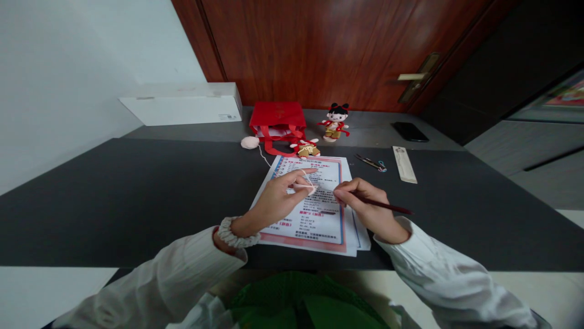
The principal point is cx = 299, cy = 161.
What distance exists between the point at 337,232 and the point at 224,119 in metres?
0.627

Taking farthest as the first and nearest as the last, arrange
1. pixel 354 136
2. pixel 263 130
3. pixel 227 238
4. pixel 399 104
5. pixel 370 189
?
1. pixel 399 104
2. pixel 354 136
3. pixel 263 130
4. pixel 370 189
5. pixel 227 238

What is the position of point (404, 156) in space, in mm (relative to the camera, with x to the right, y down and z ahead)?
(335, -21, 460)

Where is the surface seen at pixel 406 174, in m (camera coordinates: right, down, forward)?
(0.298, 0.045, 0.400)

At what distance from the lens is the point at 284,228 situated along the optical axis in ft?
0.892

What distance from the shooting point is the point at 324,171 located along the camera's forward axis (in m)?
0.395

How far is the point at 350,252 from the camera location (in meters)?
0.244

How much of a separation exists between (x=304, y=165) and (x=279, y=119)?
0.225 meters

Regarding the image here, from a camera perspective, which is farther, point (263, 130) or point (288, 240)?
point (263, 130)

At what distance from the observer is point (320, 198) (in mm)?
326

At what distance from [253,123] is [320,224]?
41.3 centimetres

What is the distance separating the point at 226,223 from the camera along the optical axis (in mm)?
192

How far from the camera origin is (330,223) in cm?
28.3

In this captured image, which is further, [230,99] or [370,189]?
[230,99]

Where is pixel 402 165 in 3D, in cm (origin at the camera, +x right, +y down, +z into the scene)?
(30.6, 1.5, 42.7)

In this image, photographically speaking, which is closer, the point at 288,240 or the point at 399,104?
the point at 288,240

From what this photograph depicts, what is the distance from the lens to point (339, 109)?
17.06 inches

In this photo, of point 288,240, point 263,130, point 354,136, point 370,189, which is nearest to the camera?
point 370,189

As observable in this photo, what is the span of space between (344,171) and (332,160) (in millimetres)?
59

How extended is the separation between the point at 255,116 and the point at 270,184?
0.374m

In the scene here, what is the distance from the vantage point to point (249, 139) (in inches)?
17.16

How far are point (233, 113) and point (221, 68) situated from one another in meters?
0.300

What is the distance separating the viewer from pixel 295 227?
0.274 meters
